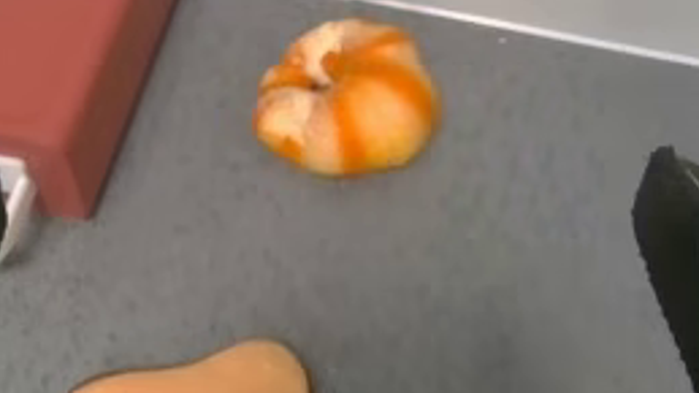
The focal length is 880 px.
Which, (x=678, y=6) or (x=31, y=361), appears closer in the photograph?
(x=31, y=361)

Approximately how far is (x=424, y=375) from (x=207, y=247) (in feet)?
0.44

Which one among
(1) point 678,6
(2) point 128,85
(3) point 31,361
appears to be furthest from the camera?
(1) point 678,6

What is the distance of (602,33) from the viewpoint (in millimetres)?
570

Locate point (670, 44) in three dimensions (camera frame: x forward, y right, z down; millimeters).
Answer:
(566, 195, -93)

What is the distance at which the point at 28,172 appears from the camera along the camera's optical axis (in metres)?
0.44

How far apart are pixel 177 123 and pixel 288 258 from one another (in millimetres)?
115

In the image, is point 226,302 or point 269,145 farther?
point 269,145

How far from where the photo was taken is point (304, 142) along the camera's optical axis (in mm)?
493

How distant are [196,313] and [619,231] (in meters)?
0.23

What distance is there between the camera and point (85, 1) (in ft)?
1.57

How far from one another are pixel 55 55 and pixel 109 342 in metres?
0.15

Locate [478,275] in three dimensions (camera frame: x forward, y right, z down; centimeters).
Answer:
(48.3, 6.7, 4.2)

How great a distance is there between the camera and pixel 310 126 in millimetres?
494

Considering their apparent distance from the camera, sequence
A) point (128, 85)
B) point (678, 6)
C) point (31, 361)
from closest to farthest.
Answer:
point (31, 361) → point (128, 85) → point (678, 6)

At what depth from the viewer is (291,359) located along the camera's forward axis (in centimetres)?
42.5

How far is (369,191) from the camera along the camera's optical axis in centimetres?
50.7

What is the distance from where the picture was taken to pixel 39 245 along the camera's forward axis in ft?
1.57

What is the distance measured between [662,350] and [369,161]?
7.05 inches

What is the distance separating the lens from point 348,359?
0.45m

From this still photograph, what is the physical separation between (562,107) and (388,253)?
0.486 ft

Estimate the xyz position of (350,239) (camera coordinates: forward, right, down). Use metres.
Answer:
(0.490, -0.001, 0.024)

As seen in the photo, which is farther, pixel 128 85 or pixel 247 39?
pixel 247 39
